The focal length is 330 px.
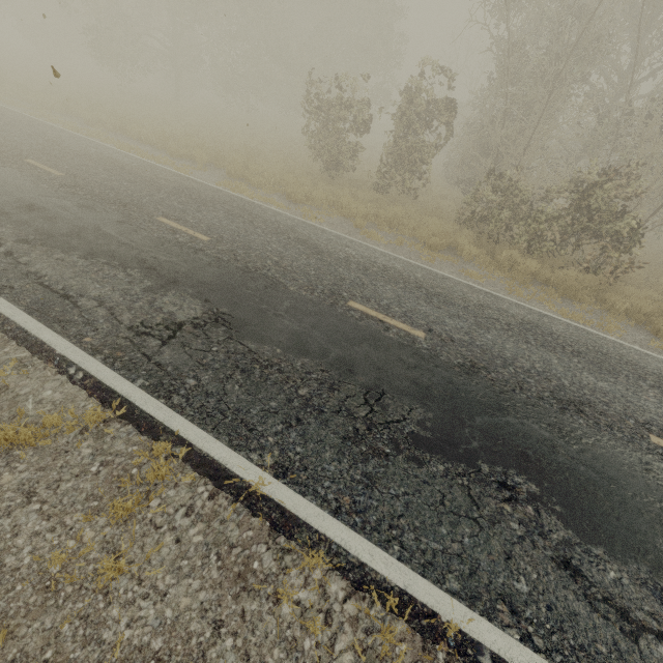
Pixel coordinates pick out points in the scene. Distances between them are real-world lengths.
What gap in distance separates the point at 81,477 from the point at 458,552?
3596 mm

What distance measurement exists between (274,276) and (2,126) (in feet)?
41.0

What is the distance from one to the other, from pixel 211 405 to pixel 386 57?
107 feet

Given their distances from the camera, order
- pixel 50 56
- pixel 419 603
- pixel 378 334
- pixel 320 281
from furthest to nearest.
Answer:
pixel 50 56
pixel 320 281
pixel 378 334
pixel 419 603

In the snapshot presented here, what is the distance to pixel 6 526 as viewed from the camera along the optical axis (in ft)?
8.89

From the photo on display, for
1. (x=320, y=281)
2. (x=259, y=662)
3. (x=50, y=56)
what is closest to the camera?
(x=259, y=662)

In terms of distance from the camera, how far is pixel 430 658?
8.18 feet

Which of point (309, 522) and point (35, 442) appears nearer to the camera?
point (309, 522)

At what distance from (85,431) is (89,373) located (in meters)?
0.77

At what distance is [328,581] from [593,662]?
2153 millimetres

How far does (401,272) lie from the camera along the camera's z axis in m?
8.05

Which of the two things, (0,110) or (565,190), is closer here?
(565,190)

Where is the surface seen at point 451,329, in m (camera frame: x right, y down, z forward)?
(2.23, -0.03, 6.19)

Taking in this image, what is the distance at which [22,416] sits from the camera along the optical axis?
11.4 feet

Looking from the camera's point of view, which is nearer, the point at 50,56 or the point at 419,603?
the point at 419,603

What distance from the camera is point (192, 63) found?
29047 mm

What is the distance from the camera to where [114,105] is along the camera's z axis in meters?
19.3

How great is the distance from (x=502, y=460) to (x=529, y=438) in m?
0.66

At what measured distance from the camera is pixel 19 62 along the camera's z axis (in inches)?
1067

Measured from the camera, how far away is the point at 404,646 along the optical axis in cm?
257

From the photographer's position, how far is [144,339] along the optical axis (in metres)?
4.48

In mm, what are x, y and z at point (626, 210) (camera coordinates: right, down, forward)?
(8571, -3510, 9641)

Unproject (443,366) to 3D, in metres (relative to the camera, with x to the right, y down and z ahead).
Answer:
(1.77, 0.55, 5.22)
